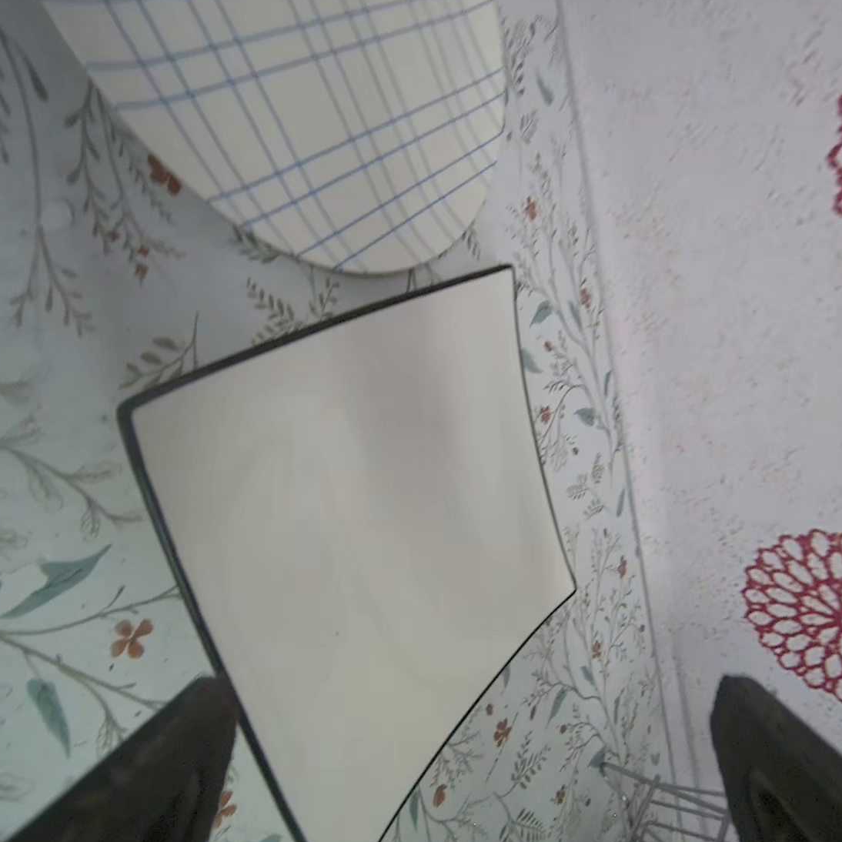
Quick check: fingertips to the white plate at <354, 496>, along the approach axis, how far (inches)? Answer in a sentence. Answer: Projected onto the approach axis, the distance from the fingertips to the white plate at <354, 496> comes to 5.6 inches.
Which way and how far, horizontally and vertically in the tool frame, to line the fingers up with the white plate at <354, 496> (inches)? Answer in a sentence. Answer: The in-plane displacement from the gripper axis to the white plate at <354, 496> amounts to 2.1 inches left and 2.2 inches down.
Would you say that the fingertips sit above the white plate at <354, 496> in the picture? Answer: No.
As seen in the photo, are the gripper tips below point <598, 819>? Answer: No.
